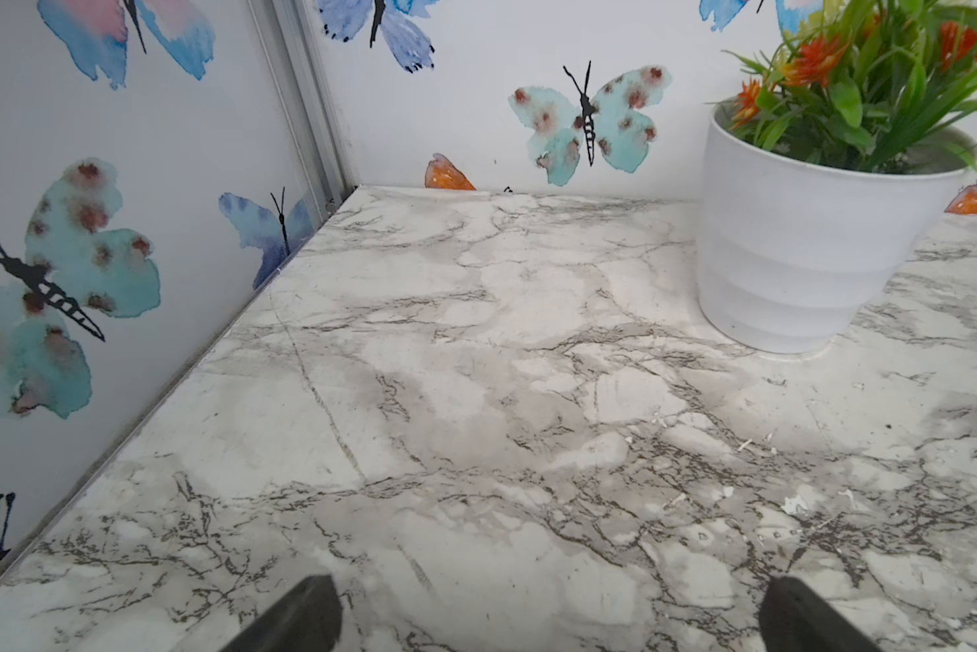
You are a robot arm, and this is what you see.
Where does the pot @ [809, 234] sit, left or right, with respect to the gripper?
right
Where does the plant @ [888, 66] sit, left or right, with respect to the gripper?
right
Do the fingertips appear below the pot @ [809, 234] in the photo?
yes
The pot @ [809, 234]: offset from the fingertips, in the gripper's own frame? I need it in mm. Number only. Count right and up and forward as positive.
(130, 34, 154)
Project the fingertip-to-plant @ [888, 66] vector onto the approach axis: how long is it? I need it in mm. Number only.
157
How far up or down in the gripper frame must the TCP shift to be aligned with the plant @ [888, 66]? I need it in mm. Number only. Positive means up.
101
